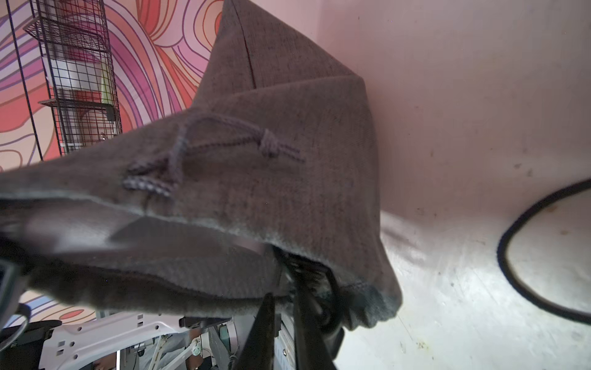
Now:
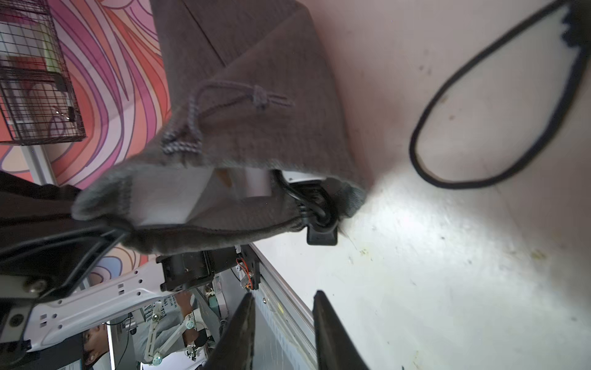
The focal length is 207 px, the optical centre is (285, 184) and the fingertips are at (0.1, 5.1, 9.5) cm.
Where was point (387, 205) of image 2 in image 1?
[460, 304]
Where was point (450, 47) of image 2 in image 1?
[563, 154]
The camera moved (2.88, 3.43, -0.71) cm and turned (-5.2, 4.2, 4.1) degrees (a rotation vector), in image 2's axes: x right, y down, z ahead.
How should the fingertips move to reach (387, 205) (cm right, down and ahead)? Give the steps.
Match in image 1: (460, 304)
Lens distortion: small, but non-square pixels can throw off triangulation
Depth ≈ 14.5 cm
Right of the camera = (x − centre x) × depth ÷ focal length = (387 − 285) × 14.5 ÷ 207 = 7.1 cm
Down from the camera = (y − centre y) × depth ÷ focal length = (205 − 184) × 14.5 ÷ 207 = 1.5 cm
Offset = (right, down, depth) − fingertips = (7.1, 1.5, 14.5) − (0.1, 5.1, 9.5) = (7.0, -3.6, 5.0) cm
Would the fingertips close on that exact spot? no
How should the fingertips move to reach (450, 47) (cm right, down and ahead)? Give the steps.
Match in image 1: (563, 154)
Lens distortion: small
Corrected for the turn = (563, 154) rotated by (5.2, -4.2, -4.1) degrees = (526, 120)
Shift in x = 526 − 450 = 76 px
Pixels from centre = 526 − 285 = 241 px
Depth = (focal length × move right − pixels from centre × move ahead) ÷ shift = (207 × 2.88 − 241 × (-0.71)) ÷ 76 = (596.16 − (-171.11)) ÷ 76 = 767.27 ÷ 76 = 10.1 cm
Right of the camera ≈ 8.1 cm
Down from the camera ≈ -6.2 cm
Offset = (right, down, depth) − fingertips = (8.1, -6.2, 10.1) − (0.1, 5.1, 9.5) = (8.0, -11.3, 0.6) cm
Would the fingertips close on that exact spot? no
